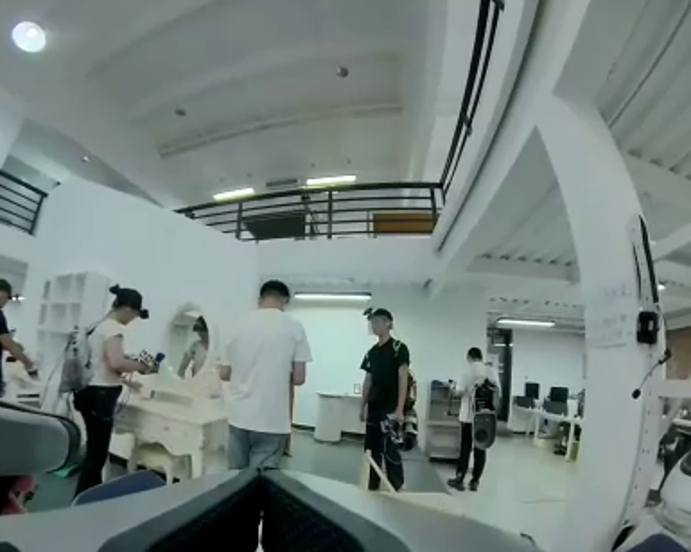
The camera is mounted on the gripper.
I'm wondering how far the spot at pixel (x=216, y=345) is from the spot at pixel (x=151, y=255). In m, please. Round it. Close to 1.2 meters.
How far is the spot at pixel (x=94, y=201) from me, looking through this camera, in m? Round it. It's roughly 2.5 meters from the lens.
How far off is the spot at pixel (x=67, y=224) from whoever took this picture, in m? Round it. Roughly 2.4 meters from the viewpoint.
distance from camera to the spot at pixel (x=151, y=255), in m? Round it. Around 2.2 meters.
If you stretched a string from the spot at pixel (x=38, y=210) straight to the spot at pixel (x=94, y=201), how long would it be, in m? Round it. It's about 1.8 meters.
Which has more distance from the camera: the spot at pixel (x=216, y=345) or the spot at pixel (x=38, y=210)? The spot at pixel (x=38, y=210) is further.
